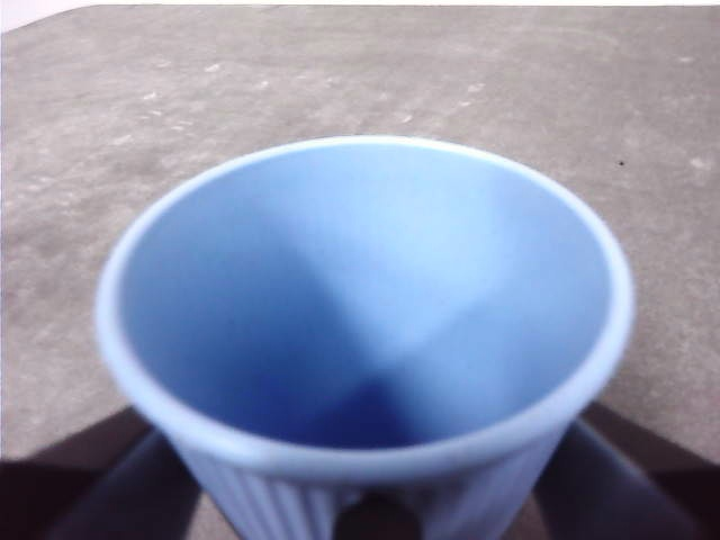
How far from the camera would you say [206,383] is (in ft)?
0.323

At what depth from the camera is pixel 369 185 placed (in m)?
0.109

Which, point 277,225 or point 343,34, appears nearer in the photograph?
point 277,225

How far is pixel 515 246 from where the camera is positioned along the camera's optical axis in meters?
0.097

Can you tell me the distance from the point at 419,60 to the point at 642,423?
0.359 meters

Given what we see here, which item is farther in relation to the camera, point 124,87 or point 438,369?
point 124,87

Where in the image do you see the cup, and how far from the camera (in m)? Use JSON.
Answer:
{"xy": [366, 339], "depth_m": 0.126}

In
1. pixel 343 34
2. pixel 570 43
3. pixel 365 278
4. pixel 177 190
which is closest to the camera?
pixel 177 190

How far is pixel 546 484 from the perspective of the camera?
9.4cm

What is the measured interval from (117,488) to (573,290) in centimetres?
7.4

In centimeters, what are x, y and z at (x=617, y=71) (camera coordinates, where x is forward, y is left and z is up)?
(37.2, -18.1, 14.4)

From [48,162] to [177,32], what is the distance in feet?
0.995

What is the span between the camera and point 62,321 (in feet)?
0.786

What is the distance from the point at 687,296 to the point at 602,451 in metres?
0.159

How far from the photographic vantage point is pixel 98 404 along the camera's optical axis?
7.90 inches

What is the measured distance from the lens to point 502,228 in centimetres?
9.9

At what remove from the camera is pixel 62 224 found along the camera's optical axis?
0.304 meters

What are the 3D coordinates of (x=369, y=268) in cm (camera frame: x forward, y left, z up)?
(11.7, 0.0, 0.0)
